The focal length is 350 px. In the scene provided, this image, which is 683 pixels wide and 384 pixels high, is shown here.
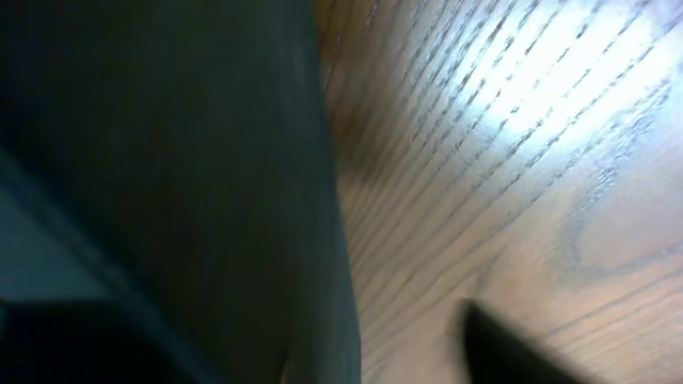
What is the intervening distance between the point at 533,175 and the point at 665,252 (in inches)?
2.98

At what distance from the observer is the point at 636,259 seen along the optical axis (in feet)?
0.459

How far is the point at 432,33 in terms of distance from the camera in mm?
84

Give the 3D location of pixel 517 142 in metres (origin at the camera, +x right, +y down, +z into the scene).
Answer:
(0.052, -0.015, 0.104)

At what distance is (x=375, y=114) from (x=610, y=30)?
6.0 cm

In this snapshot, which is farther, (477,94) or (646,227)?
(646,227)

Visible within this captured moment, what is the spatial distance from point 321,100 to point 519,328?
0.529ft

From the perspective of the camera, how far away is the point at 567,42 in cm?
8.4

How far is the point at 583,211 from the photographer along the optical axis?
0.402 ft

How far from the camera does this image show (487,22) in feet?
0.270

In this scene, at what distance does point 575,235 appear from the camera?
5.17 inches

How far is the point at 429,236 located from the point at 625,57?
80 mm

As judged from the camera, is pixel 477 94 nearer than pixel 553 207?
Yes

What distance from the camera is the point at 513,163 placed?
0.110m

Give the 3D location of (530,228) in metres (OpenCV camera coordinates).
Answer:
(0.070, 0.014, 0.129)

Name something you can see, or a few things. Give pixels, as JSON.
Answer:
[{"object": "container wall", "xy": [160, 160]}]

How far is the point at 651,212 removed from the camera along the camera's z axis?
122 millimetres

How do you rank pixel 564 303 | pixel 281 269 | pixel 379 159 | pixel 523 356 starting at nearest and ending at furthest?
pixel 523 356
pixel 281 269
pixel 379 159
pixel 564 303
